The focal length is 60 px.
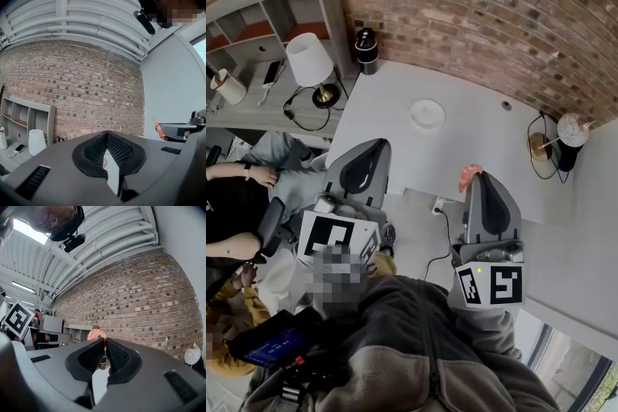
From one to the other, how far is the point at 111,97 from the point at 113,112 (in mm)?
205

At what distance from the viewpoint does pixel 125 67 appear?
100.2cm

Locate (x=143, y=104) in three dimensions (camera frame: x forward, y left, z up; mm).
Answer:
(1007, -757, -37)

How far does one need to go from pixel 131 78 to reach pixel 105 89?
57.5 cm

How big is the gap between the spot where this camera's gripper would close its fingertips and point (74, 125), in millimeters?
653

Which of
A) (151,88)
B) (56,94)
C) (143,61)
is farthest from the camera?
(143,61)

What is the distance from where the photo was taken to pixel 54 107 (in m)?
0.55

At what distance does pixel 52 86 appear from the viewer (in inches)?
23.74

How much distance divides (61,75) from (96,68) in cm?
48.9

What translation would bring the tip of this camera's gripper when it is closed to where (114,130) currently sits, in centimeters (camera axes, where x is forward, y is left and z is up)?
(66.0, -14.3, -31.6)

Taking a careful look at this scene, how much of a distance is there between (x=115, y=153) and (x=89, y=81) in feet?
2.59

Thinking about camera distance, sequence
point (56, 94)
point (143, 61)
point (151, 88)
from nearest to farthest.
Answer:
1. point (56, 94)
2. point (151, 88)
3. point (143, 61)

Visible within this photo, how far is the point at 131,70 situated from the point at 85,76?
2.904ft

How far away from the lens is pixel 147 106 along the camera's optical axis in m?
0.98

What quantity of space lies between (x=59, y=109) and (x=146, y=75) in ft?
5.22

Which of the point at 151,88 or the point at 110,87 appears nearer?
the point at 110,87

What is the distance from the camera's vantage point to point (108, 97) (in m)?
0.81

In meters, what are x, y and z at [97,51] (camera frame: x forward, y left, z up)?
(0.869, 0.098, 0.893)

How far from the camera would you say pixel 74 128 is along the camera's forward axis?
631 mm

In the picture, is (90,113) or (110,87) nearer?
(90,113)

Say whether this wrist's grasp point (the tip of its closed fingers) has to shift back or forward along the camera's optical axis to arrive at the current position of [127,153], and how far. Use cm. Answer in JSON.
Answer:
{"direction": "back", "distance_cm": 5.7}

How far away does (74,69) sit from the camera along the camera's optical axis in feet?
2.33

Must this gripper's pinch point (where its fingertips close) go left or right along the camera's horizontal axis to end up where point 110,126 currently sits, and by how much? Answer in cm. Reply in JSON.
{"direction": "right", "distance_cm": 7.5}

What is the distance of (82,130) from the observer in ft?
2.13

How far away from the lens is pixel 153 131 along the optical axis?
0.77 m

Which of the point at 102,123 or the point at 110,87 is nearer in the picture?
the point at 102,123

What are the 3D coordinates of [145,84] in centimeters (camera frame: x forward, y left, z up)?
(104.6, -87.1, 38.2)
